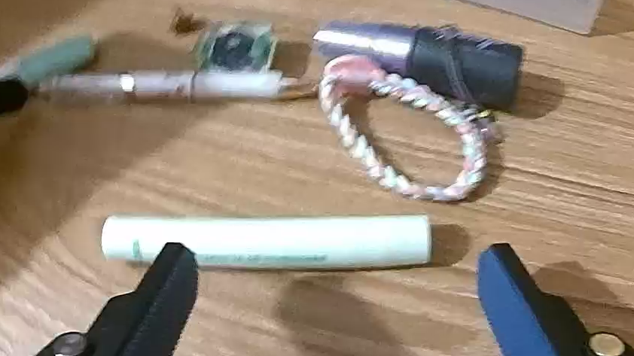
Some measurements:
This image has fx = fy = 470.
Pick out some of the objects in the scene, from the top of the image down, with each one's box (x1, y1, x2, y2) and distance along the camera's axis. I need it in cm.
black and purple tube: [314, 21, 523, 110], 17.1 cm
braided bracelet: [318, 55, 487, 202], 18.6 cm
white pen: [36, 71, 301, 101], 19.7 cm
white tube: [102, 215, 431, 269], 13.7 cm

